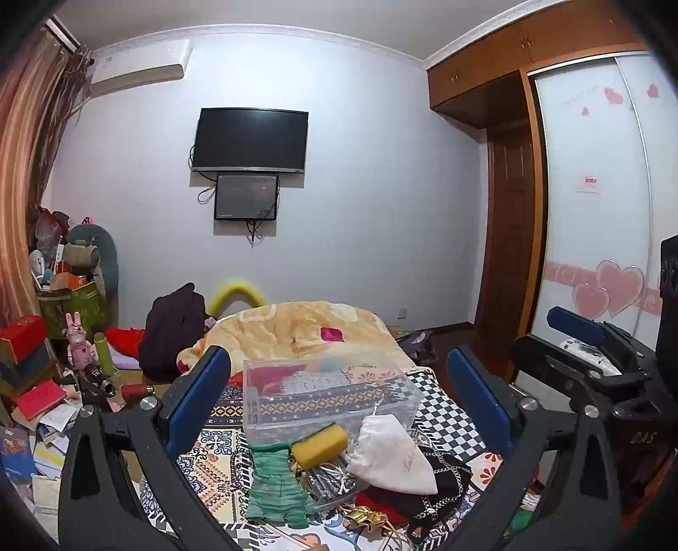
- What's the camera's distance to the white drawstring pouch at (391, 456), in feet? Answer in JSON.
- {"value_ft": 0.8}
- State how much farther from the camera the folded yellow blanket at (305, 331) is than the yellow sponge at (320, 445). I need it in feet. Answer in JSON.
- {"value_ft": 2.3}
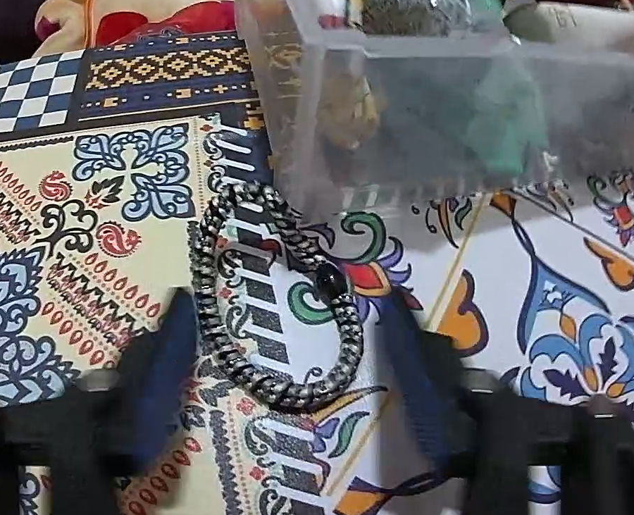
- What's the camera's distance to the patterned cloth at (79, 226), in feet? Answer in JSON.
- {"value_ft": 0.5}
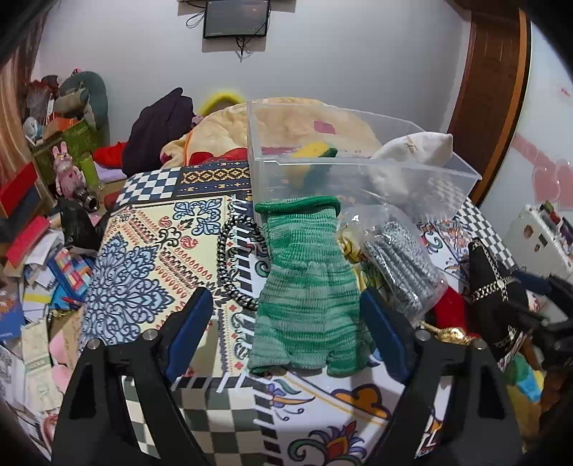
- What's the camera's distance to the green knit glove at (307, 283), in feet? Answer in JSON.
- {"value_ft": 0.4}
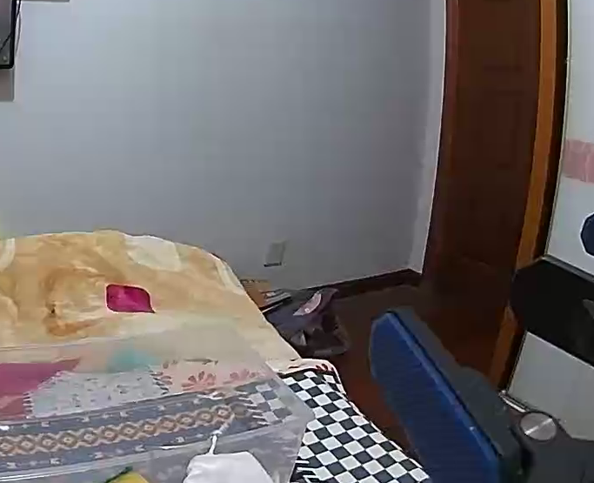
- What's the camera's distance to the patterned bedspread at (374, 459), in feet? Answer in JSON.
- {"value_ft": 1.5}
